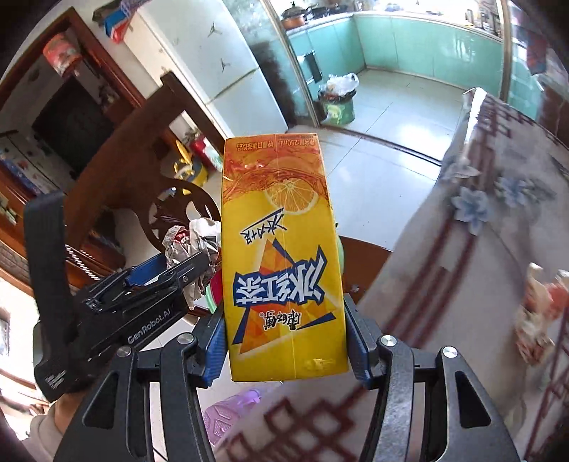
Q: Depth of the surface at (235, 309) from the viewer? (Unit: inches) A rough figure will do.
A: Approx. 4 in.
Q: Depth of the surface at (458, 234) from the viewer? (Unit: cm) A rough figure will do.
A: Approx. 18 cm.
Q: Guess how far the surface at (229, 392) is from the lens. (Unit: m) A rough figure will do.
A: Approx. 0.86 m.
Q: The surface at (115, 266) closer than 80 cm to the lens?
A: No.
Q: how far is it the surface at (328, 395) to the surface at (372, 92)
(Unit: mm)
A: Approx. 2173 mm.
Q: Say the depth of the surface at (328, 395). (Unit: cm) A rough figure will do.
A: Approx. 16 cm.
